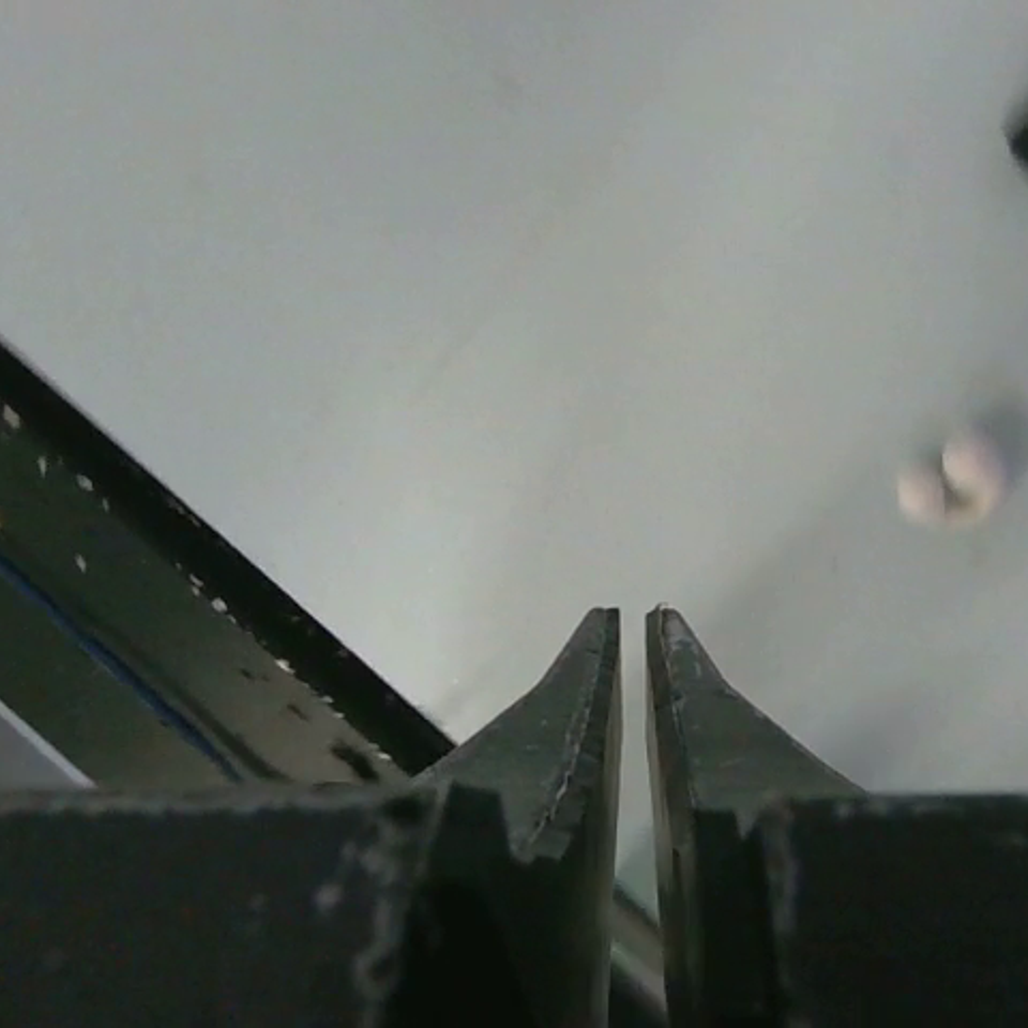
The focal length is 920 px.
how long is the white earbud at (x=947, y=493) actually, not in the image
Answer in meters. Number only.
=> 0.029
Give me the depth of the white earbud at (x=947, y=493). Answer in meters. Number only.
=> 0.250
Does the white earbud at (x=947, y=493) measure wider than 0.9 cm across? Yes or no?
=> yes
